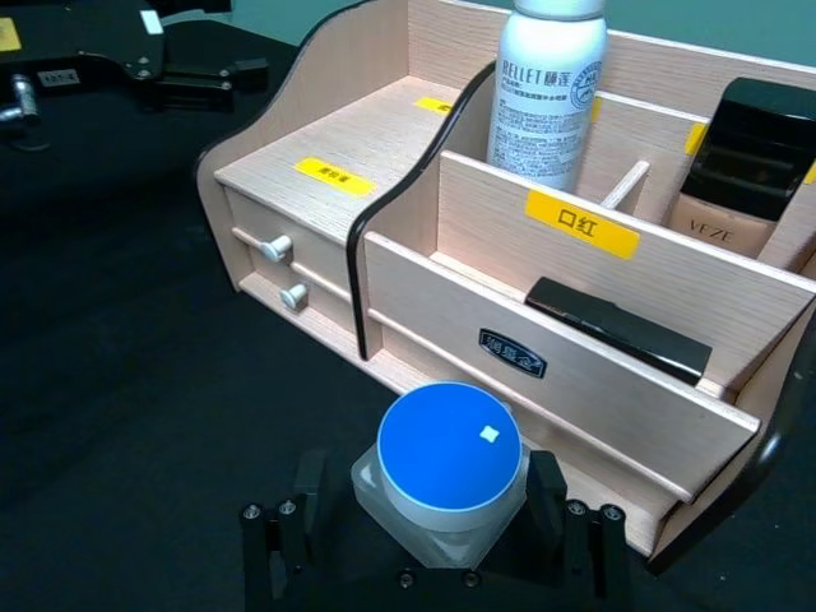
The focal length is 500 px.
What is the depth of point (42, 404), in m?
0.272
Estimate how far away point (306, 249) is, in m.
0.264
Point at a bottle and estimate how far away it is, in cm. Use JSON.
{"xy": [553, 38], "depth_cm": 19.4}
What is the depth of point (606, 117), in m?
0.243
